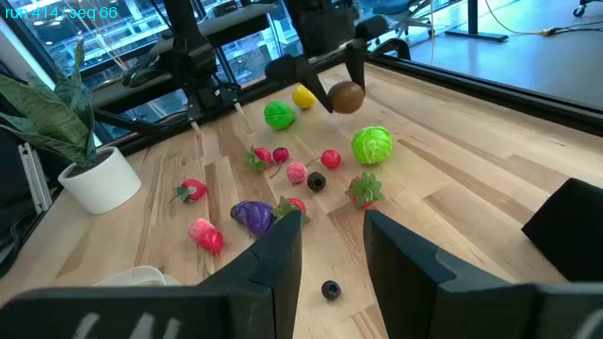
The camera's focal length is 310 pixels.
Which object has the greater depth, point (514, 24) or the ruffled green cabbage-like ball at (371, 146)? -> point (514, 24)
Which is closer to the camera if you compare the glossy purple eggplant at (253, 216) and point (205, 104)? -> the glossy purple eggplant at (253, 216)
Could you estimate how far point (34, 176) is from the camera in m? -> ~0.596 m
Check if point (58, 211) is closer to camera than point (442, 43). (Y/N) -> Y
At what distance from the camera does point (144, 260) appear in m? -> ~0.370 m
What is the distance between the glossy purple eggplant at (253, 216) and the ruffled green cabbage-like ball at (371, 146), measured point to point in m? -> ~0.157 m
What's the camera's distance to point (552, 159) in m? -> ~0.299 m
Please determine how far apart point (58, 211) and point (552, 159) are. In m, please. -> ~0.753 m
